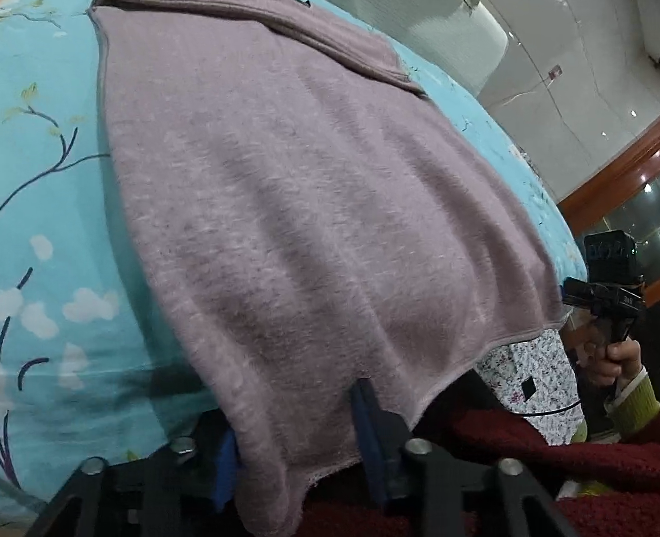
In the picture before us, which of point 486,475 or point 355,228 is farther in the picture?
point 355,228

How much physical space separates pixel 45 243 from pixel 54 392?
0.05 metres

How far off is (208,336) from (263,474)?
4.9 cm

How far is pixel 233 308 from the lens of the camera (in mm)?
95

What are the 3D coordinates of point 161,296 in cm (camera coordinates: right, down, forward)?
(-4.9, 0.7, 8.4)

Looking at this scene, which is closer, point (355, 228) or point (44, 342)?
point (44, 342)

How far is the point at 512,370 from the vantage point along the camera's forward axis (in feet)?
3.12

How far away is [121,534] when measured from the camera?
0.04 metres

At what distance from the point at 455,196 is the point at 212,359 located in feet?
0.78

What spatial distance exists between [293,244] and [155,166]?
0.06m

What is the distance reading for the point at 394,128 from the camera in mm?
272

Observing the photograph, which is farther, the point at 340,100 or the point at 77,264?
the point at 340,100

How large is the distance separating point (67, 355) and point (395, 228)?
0.527 ft

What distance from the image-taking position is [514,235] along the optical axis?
27.0 centimetres

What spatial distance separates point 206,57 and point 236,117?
0.09 metres

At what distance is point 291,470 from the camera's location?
0.332ft

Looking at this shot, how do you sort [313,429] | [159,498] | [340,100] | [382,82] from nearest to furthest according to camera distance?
1. [159,498]
2. [313,429]
3. [340,100]
4. [382,82]

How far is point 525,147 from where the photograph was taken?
1.63 meters

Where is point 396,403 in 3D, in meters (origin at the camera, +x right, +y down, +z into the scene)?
(0.029, 0.056, 0.124)

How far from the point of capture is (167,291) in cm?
8.5

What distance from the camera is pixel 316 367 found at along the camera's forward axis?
10.8 cm

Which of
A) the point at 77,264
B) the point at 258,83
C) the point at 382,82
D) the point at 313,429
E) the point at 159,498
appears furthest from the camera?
the point at 382,82

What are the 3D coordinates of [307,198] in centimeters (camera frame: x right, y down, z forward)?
(-0.9, -3.0, 13.5)
